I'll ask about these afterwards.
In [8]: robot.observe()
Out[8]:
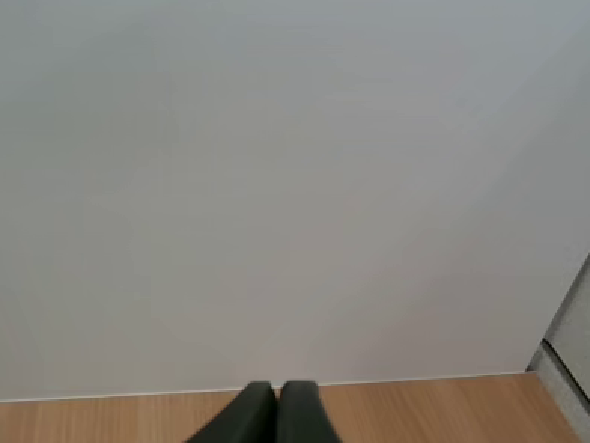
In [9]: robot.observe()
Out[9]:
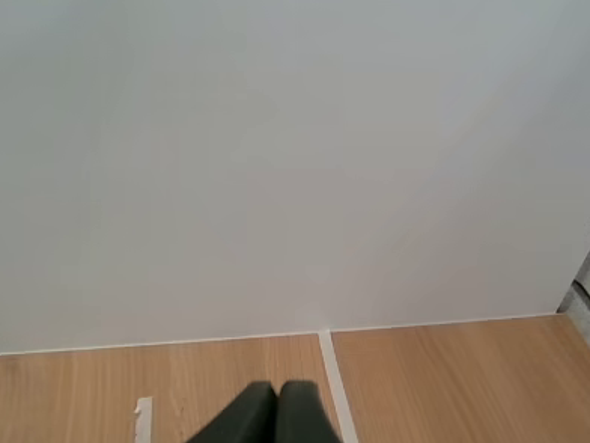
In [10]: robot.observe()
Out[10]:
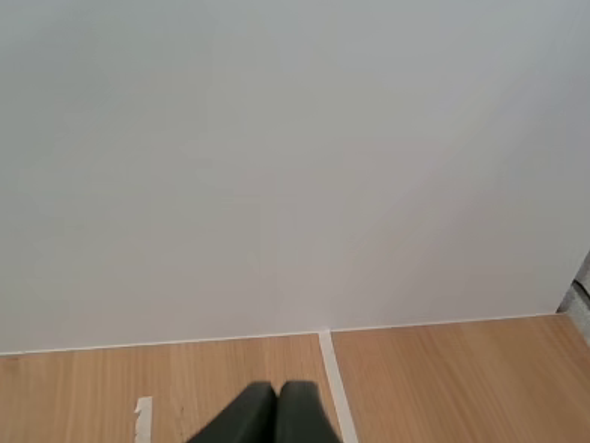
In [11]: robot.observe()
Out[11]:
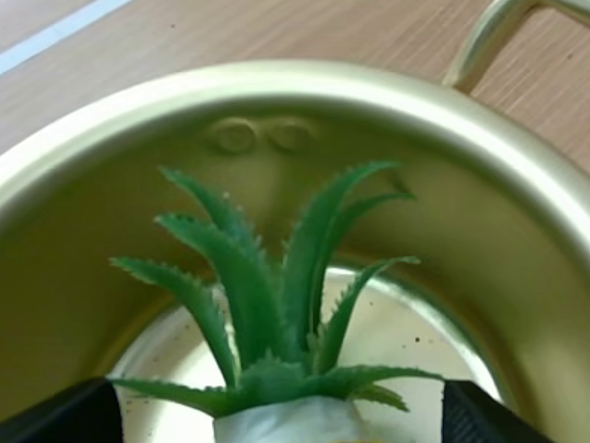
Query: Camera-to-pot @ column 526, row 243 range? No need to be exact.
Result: About 5 inches.
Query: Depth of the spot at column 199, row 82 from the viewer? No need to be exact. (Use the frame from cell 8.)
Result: 15 inches.
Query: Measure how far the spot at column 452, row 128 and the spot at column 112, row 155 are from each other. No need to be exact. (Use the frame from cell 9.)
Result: It comes to 10 inches.
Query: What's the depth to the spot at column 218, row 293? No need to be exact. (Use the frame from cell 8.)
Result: Roughly 19 inches.
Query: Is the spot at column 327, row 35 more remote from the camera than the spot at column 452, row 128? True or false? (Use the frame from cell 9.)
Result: False.
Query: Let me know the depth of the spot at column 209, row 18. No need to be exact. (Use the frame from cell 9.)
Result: Looks like 14 inches.
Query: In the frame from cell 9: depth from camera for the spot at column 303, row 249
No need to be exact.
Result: The spot at column 303, row 249 sits about 19 inches away.
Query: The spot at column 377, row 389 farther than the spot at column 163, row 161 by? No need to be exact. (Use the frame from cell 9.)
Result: 4 inches farther.
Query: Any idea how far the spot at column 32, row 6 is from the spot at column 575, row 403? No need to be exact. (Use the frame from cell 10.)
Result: Close to 21 inches.
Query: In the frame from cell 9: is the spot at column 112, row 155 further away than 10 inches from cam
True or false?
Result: True.
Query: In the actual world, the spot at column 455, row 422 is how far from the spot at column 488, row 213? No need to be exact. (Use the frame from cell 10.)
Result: Estimated: 7 inches.
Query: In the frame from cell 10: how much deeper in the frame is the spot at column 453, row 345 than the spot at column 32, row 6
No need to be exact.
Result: 9 inches, approximately.
